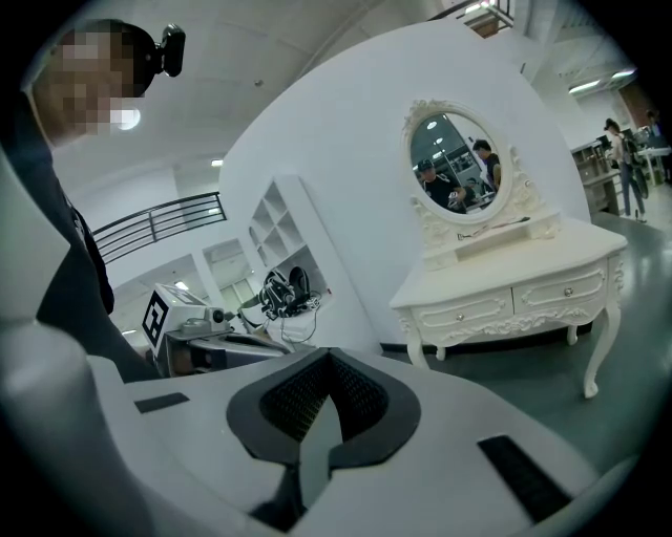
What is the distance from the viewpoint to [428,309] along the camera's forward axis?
534mm

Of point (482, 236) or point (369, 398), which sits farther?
point (482, 236)

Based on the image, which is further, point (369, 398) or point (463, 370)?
point (463, 370)

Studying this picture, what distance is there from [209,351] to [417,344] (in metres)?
0.779

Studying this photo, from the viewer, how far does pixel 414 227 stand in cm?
85.8

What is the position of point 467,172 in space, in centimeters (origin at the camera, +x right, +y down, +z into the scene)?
(66.7, -48.6, 59.3)

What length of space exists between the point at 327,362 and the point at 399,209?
96.3 cm

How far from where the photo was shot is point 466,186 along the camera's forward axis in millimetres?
619

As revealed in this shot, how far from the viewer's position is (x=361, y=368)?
74 mm

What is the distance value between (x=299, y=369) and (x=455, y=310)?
613 millimetres

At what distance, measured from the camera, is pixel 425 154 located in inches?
26.76

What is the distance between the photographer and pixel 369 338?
1393 millimetres

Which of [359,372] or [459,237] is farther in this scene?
[459,237]

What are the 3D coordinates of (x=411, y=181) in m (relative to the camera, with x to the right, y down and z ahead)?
(0.410, -0.472, 0.757)

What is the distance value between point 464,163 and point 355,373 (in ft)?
3.314

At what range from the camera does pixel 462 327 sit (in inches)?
19.13

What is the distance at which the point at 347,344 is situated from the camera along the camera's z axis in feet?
4.222

